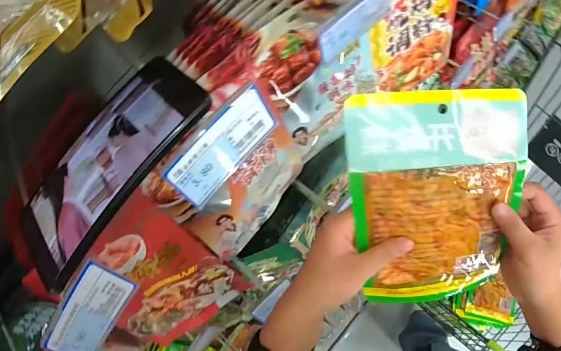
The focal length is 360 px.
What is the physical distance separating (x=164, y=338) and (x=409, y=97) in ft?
1.335

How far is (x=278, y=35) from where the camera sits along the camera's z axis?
30.0 cm

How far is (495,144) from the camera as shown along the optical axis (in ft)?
0.787

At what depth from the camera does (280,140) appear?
0.386 metres

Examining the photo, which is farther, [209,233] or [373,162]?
[209,233]

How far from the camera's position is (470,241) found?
279 mm

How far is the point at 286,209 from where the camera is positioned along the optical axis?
66.2 centimetres

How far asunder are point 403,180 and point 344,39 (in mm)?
117

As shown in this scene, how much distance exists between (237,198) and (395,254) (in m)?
0.167

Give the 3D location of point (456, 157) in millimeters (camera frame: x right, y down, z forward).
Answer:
(132, -15, 251)

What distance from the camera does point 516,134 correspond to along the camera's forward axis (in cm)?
23.4

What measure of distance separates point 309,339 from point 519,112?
10.59 inches

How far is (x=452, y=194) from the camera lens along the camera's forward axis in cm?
26.1

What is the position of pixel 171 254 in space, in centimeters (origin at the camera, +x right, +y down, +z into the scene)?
(-10.6, 7.1, 32.5)

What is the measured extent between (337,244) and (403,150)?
0.312ft

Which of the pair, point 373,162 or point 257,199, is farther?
point 257,199

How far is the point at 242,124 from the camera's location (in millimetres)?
231

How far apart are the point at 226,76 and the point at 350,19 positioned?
0.360 feet

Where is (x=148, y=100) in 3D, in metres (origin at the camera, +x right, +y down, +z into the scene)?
(-0.093, -0.050, 0.233)

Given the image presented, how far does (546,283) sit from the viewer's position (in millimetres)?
241
